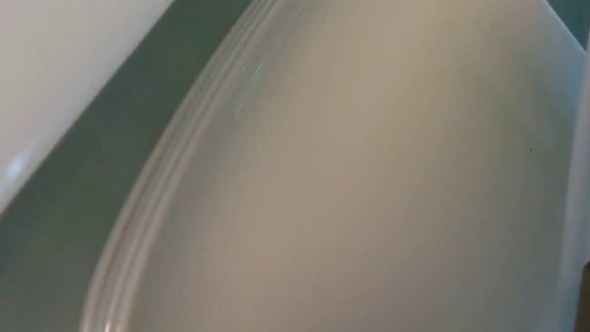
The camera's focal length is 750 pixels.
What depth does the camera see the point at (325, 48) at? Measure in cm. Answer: 25.3 centimeters, roughly.
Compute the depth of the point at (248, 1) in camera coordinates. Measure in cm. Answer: About 27.1 centimeters from the camera.
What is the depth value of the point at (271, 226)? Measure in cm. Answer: 24.1 centimeters from the camera.
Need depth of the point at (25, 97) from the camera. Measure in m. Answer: 0.107 meters or so.
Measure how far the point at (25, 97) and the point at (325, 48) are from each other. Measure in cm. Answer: Around 15.7 centimeters, point to point.
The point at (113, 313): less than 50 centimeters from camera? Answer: yes
